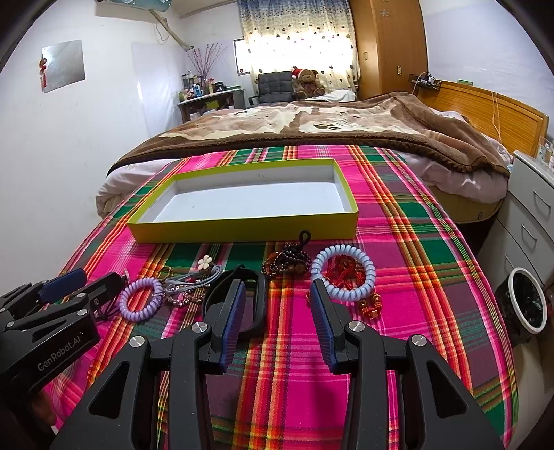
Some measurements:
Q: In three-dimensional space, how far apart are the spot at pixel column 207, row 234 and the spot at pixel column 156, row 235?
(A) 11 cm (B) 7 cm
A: B
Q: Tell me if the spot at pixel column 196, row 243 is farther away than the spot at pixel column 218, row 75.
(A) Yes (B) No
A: B
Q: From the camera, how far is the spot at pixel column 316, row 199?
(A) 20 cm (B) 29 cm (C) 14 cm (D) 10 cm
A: B
